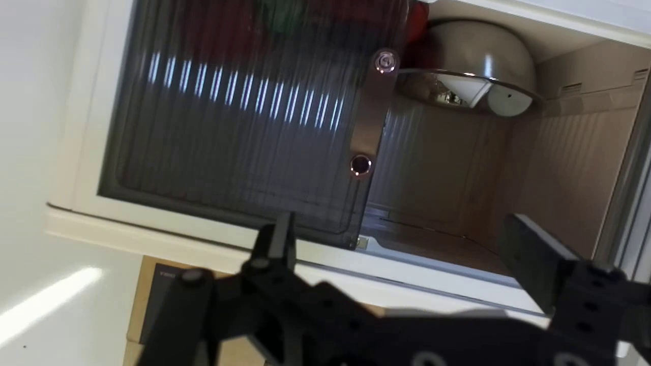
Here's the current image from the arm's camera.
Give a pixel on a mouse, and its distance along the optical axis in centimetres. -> There isn't a mouse in this view.
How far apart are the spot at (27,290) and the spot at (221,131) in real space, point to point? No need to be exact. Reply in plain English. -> Straight line: 52 cm.
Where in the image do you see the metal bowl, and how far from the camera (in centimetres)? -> (483,54), 38 cm
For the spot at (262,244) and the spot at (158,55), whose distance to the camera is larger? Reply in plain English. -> The spot at (158,55), it's more distant.
